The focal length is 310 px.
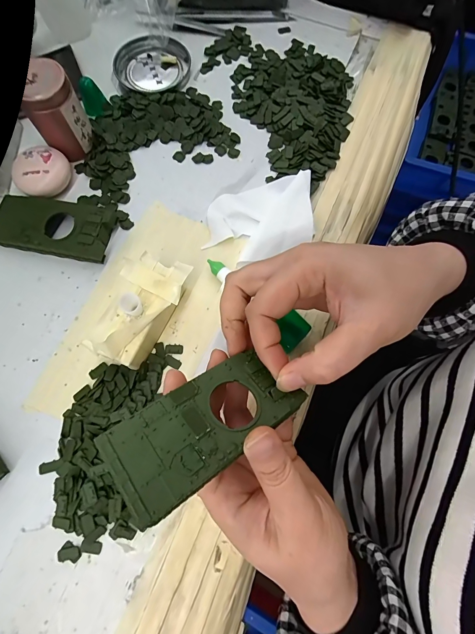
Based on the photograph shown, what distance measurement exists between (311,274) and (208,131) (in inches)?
8.83

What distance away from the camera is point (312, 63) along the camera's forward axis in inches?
12.84

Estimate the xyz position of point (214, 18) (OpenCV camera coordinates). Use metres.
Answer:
(-0.026, -0.336, 0.349)

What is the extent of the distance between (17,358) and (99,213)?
136 mm

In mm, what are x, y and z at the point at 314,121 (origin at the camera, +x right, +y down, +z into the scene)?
(74, -189, 299)

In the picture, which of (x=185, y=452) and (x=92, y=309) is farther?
(x=92, y=309)

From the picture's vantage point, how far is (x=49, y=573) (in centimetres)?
20.9

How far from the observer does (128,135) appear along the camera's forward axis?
11.93 inches

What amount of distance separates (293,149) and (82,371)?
0.907 feet

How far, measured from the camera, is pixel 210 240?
0.277 meters

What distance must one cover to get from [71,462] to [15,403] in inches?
2.67

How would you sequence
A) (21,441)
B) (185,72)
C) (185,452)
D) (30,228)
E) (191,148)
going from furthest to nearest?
(185,72)
(191,148)
(30,228)
(21,441)
(185,452)

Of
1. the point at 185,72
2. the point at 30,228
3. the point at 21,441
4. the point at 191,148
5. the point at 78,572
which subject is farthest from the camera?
the point at 185,72

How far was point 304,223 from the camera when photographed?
0.270 m

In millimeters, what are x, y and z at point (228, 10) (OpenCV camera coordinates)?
(-10, -345, 349)

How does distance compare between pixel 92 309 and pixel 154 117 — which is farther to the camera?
pixel 154 117

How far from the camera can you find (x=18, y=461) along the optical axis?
0.228 metres

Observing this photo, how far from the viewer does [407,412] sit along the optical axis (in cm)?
26.1

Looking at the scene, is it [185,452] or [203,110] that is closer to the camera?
[185,452]

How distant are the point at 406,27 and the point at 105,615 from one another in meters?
0.614

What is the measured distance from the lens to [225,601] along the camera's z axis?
206 millimetres

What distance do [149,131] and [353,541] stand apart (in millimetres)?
396

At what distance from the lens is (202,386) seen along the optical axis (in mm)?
169
